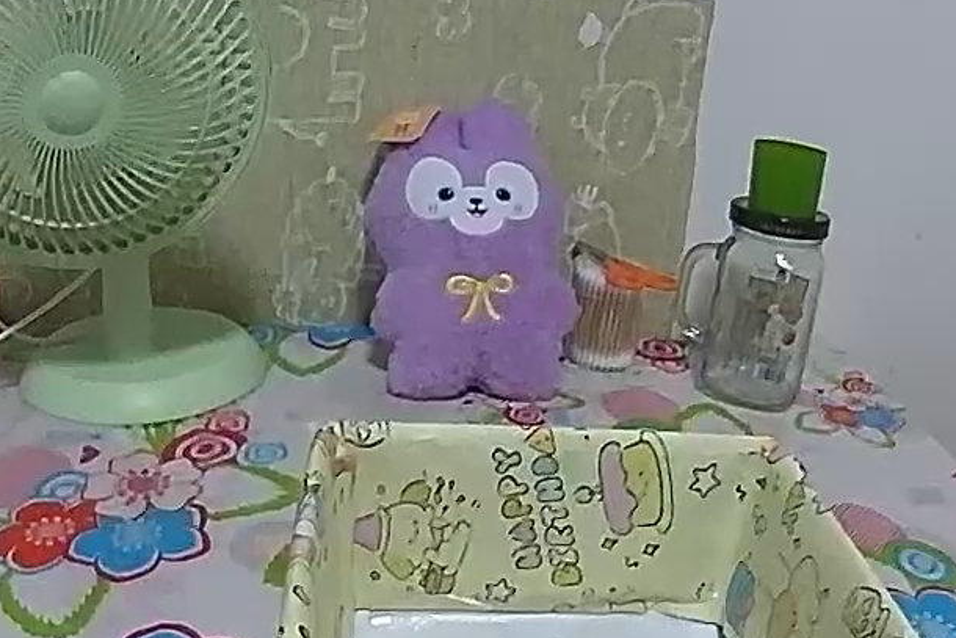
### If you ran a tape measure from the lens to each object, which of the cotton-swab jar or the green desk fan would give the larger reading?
the cotton-swab jar

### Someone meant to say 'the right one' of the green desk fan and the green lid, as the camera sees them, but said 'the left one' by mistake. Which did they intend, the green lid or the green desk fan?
the green lid

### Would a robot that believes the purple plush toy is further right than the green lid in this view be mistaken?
yes

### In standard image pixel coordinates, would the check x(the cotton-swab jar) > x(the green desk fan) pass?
yes

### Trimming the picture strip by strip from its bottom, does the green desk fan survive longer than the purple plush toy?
yes

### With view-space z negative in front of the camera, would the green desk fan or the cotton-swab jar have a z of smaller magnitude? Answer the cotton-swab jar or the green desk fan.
the green desk fan

